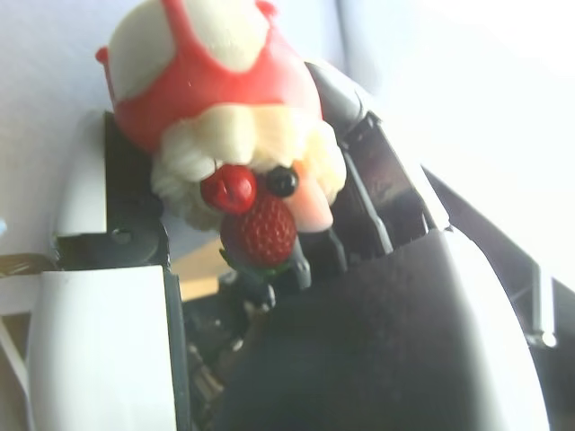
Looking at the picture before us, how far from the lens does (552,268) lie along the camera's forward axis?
49.1 centimetres

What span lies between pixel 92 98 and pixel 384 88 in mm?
383

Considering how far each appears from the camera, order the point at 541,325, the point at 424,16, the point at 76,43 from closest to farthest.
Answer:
the point at 76,43 < the point at 424,16 < the point at 541,325

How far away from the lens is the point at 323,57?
42.6 centimetres

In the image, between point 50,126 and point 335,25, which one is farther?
point 335,25

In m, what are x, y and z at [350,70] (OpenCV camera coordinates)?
(0.069, -0.253, 0.472)

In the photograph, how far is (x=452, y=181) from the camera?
0.53 metres

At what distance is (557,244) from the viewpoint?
1.494 ft

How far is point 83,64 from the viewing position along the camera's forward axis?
0.759ft

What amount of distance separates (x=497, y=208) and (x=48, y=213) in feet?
2.05

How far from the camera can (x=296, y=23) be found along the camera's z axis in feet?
1.15

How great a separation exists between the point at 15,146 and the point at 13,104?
0.04 m

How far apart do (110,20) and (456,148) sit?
451 mm

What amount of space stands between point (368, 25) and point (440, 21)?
0.321 ft

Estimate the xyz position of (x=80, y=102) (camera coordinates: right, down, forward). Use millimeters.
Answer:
(-197, -110, 253)

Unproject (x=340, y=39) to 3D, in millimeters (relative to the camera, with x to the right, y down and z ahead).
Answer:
(48, -271, 421)

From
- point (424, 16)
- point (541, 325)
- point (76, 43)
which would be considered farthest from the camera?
point (541, 325)

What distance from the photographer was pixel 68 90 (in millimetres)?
239

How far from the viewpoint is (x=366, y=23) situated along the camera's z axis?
0.38m

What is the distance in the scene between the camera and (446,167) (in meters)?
0.51

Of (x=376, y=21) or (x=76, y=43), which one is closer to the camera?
(x=76, y=43)

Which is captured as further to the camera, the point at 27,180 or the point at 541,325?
the point at 541,325

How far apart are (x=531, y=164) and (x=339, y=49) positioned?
0.31 metres
